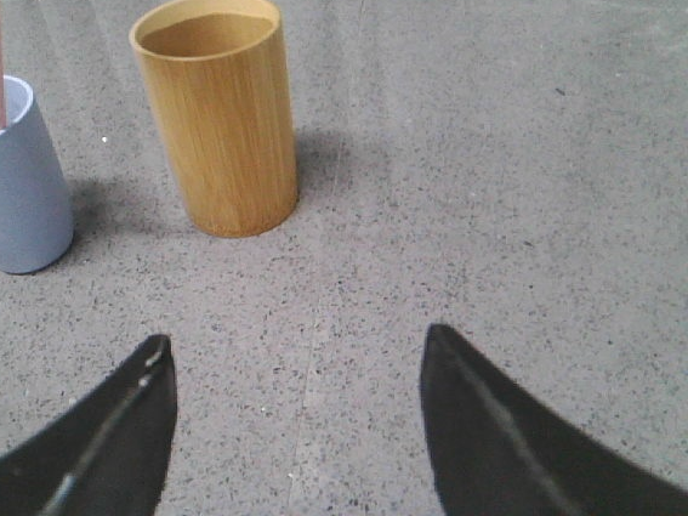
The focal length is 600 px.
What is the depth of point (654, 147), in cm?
41.8
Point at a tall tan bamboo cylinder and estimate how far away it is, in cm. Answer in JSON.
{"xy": [215, 120], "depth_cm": 31.8}
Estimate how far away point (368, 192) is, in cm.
40.7
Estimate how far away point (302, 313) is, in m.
0.336
